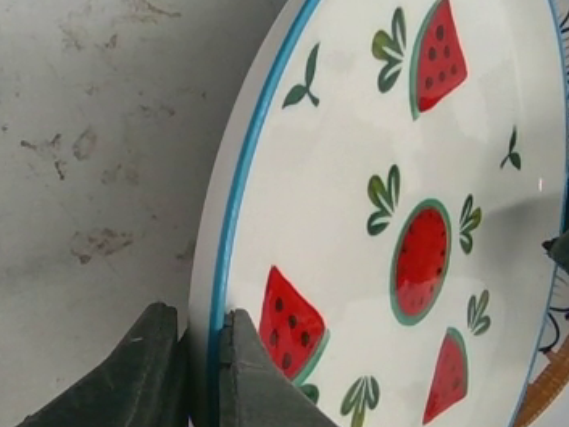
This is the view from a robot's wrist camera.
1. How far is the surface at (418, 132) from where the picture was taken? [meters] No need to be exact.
Around 0.21 meters.
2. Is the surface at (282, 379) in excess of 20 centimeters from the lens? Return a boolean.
False
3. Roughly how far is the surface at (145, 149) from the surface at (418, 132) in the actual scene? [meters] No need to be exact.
Around 0.09 meters.
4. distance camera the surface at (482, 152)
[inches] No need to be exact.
Around 10 inches.
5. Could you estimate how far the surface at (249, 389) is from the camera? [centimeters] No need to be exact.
Around 10 centimeters.
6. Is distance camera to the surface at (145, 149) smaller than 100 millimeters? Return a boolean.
False
